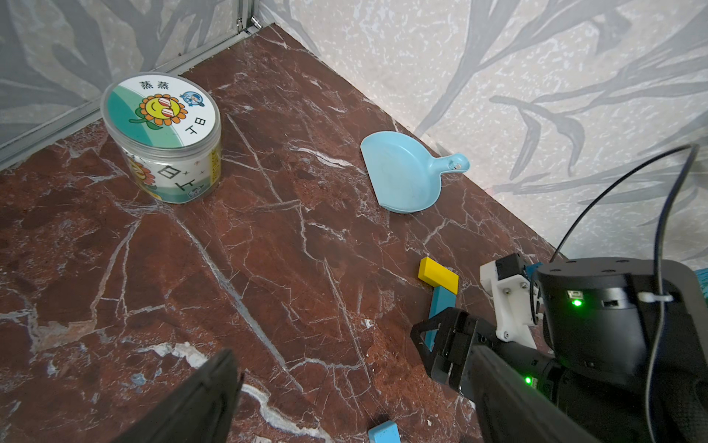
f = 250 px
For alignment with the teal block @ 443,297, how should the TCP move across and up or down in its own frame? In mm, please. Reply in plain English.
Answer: Aligning the claw with the teal block @ 443,297 in the gripper's frame takes 129 millimeters right and 162 millimeters down.
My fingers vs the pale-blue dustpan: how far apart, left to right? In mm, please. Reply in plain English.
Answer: Laterally, the pale-blue dustpan lies away from the gripper tips by 93 millimeters right.
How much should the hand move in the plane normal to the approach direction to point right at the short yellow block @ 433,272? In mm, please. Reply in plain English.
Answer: The sideways and vertical offset from the gripper's axis to the short yellow block @ 433,272 is 119 millimeters right and 139 millimeters down.
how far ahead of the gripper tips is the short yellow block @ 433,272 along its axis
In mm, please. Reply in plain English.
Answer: The forward offset of the short yellow block @ 433,272 from the gripper's fingertips along the approach axis is 227 millimeters.
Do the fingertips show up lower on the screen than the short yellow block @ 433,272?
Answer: Yes.
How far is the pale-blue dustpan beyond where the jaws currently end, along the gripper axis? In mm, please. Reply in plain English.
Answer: In the gripper's forward direction, the gap from the tips to the pale-blue dustpan measures 367 millimeters.
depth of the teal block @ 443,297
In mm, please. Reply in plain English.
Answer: Relative to the camera, the teal block @ 443,297 sits at a depth of 350 millimeters.
